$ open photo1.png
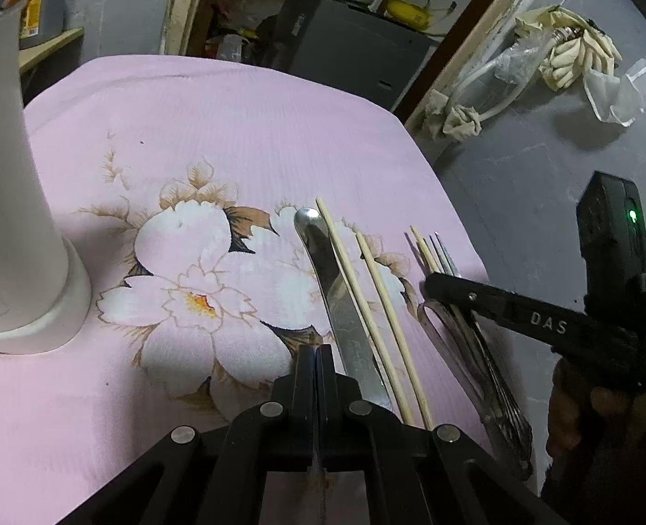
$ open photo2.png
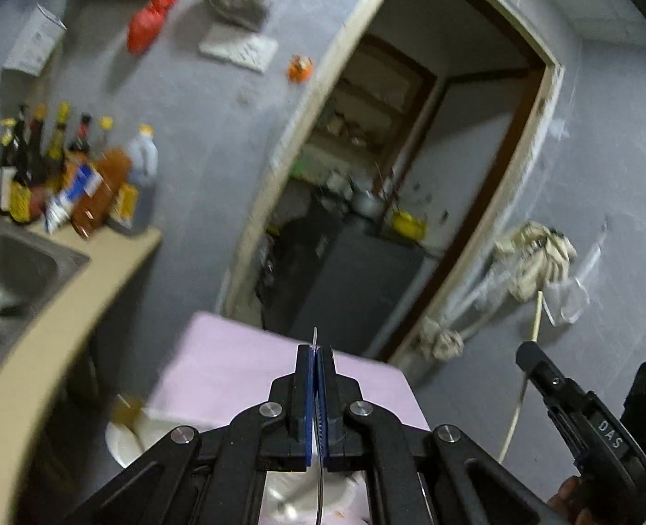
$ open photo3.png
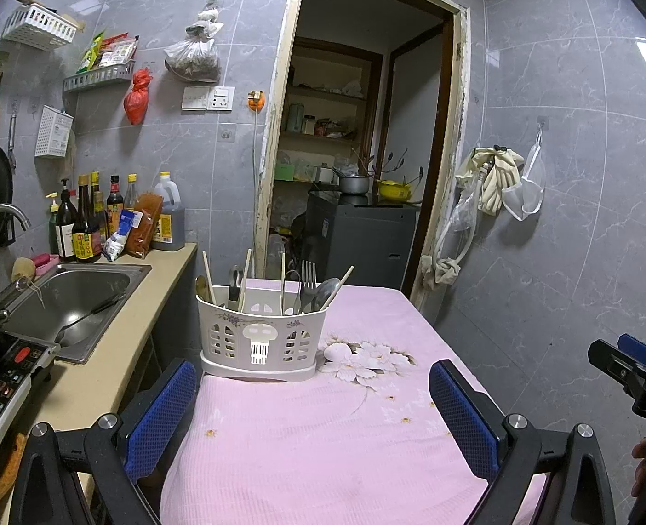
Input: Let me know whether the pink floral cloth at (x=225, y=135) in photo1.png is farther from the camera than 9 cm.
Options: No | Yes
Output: Yes
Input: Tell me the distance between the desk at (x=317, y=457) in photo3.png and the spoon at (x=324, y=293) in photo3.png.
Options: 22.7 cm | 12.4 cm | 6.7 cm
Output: 22.7 cm
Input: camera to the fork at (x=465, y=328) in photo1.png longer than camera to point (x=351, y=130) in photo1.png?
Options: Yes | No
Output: No
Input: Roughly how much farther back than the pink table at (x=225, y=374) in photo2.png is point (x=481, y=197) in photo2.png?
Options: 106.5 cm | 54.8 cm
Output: 54.8 cm
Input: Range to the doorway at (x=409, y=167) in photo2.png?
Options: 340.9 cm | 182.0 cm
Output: 182.0 cm
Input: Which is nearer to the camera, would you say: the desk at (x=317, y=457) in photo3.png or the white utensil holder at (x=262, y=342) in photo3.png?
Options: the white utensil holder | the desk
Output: the desk
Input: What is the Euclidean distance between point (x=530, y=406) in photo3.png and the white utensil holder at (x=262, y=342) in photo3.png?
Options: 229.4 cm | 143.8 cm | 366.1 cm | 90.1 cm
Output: 90.1 cm
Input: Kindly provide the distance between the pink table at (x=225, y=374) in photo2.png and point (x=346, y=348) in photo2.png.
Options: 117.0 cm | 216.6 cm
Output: 117.0 cm
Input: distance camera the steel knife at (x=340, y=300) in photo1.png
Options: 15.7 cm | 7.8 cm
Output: 15.7 cm
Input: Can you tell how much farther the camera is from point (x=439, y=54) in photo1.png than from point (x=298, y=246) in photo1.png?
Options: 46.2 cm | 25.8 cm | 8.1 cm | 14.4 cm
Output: 46.2 cm
